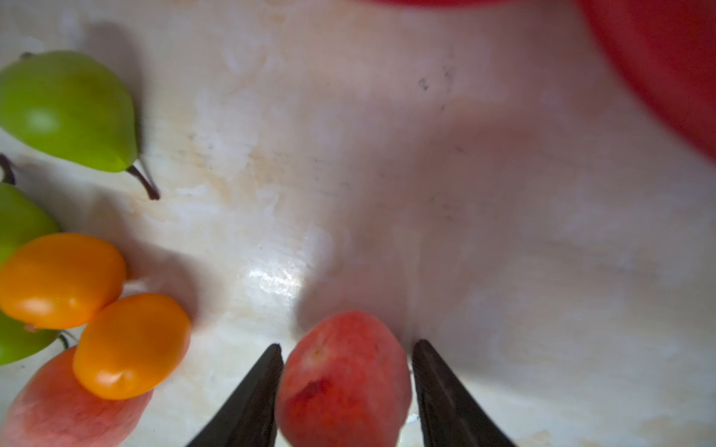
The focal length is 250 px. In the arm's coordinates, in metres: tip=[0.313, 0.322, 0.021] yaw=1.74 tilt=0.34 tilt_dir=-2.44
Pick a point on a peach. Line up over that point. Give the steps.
Peach: at (341, 383)
Where the gripper would land: (346, 355)
Offset right in the image ≈ 0.003 m
Offset up in the image ≈ 0.012 m, after correcting for the viewing angle (in raw pixels, the point is below the landing spot)
Image right, in the arm's axes = (cos(yaw), sin(yaw)) = (cos(1.74), sin(1.74)) = (-0.168, 0.986)
Image up, in the arm's axes = (-sin(yaw), cos(yaw)) = (-0.986, -0.168)
Move = offset right × image right + offset up × image up = 0.003 × (-0.168, 0.986) + 0.012 × (-0.986, -0.168) = (-0.012, 0.001) m
Goal = tip + move = (0.313, 0.322) + (-0.012, 0.001) = (0.301, 0.323) m
Distance to move = √((-0.012)² + 0.001²) = 0.012 m
Already lined up (within 0.02 m)? 0.012 < 0.02, so yes
